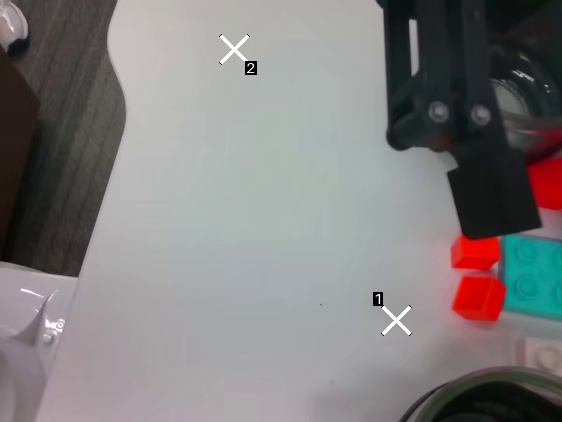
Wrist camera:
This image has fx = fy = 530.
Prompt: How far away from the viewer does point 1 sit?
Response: around 22.4 centimetres

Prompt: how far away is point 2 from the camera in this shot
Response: around 27.6 centimetres

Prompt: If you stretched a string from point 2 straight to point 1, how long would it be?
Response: around 15.8 centimetres

